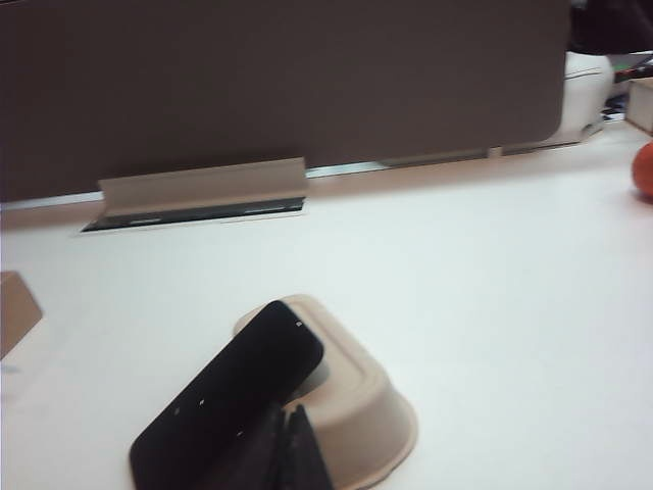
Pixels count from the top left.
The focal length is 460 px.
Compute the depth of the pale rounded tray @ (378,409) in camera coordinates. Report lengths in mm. 313 mm
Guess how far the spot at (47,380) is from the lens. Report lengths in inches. 18.0 in
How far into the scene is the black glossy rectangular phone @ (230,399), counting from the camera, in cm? 31.8 cm
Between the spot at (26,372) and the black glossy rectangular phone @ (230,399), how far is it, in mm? 288 mm
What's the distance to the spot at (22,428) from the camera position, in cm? 40.5 cm
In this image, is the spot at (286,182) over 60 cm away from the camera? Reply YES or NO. YES
